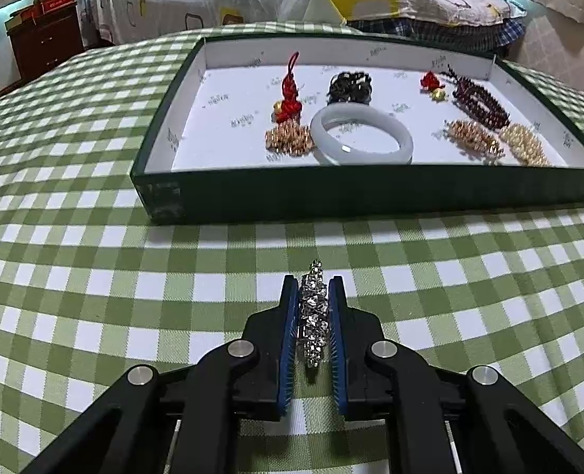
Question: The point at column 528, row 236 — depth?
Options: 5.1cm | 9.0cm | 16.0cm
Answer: 16.0cm

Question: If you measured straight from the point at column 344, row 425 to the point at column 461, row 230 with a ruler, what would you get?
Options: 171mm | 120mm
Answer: 120mm

